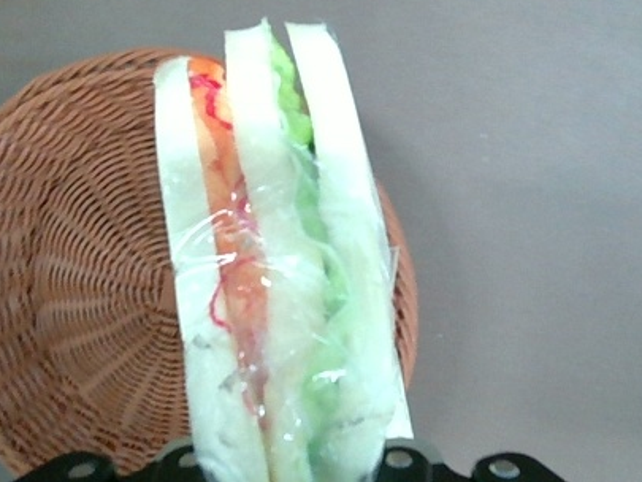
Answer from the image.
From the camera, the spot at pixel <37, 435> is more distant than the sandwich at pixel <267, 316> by 29.0 cm.
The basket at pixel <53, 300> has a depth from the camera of 41.5 cm.
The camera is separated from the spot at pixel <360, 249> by 12.3 cm.
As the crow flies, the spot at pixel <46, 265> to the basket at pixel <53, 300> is 2.4 cm.
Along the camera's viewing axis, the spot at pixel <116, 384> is 41.8 cm out.
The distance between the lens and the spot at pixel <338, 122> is 13.4 cm.
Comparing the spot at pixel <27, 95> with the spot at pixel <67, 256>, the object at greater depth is the spot at pixel <67, 256>.
